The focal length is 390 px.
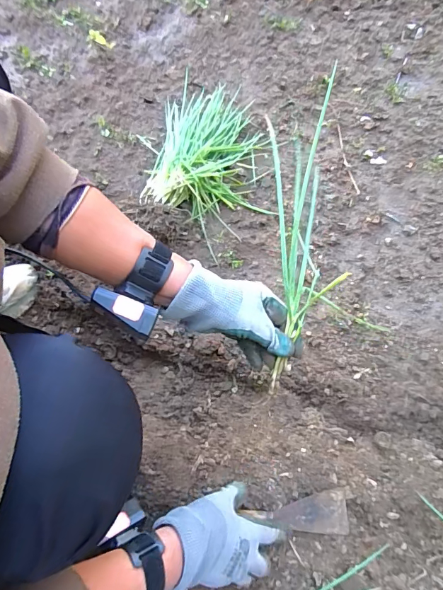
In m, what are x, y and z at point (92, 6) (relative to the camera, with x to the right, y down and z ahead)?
(-0.359, -0.804, 1.097)

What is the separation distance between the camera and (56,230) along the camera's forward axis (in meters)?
0.37

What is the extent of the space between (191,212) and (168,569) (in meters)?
0.58

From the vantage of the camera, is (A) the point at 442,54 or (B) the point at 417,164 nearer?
(B) the point at 417,164

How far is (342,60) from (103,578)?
1.11 m

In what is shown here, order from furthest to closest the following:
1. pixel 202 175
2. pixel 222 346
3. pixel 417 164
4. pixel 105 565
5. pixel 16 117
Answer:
pixel 417 164
pixel 202 175
pixel 222 346
pixel 105 565
pixel 16 117

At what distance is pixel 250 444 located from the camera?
61.8 centimetres

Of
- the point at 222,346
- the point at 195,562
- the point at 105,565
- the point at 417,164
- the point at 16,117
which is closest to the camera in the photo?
the point at 16,117

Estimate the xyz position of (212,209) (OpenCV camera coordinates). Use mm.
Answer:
(-18, -171, 786)

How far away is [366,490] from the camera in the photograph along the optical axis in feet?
1.86

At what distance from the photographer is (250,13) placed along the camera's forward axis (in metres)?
1.07

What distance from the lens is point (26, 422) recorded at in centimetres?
22.5

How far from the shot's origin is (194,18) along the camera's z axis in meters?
1.07

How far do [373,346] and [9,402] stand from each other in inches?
23.97

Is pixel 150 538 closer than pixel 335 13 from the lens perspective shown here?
Yes

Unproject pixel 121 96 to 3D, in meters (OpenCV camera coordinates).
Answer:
(-0.239, -0.475, 0.943)

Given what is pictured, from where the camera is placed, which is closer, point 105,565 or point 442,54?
point 105,565

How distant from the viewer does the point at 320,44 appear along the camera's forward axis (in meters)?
1.02

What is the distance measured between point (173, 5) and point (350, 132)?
2.102ft

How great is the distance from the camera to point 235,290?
0.44 meters

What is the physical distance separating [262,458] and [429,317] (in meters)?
0.39

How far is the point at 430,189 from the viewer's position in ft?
2.69

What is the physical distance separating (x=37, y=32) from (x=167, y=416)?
1.09 meters
